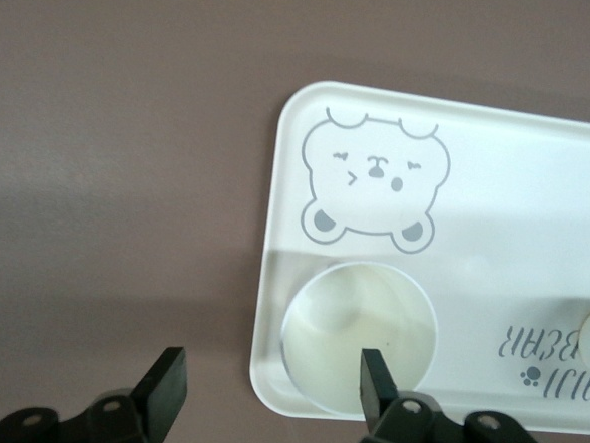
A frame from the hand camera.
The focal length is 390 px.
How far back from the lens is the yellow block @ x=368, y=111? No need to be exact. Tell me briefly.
This image doesn't seem to have a yellow block in it.
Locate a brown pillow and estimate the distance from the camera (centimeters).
I can't tell, because I don't see any brown pillow.
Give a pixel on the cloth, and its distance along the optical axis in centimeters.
The camera can't see the cloth from here.
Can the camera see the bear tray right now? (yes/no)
yes
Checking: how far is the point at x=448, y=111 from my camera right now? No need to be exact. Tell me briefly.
The distance from the camera to the point at x=448, y=111 is 26 cm.
